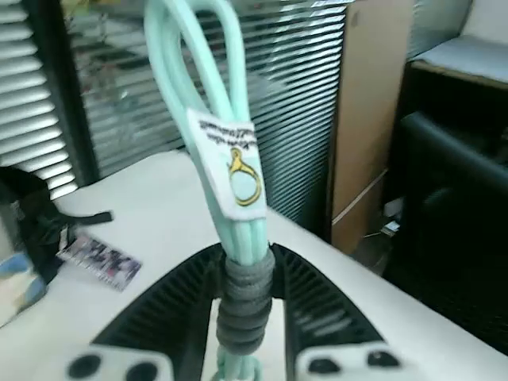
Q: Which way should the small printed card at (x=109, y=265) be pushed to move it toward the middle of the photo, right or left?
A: right
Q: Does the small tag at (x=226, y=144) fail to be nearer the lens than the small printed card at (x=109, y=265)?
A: no
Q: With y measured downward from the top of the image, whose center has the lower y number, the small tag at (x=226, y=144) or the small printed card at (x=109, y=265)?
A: the small tag
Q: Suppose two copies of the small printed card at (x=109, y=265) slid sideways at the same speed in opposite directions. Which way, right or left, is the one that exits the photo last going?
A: right
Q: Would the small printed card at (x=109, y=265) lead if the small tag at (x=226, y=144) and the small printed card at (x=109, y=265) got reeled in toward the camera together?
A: no
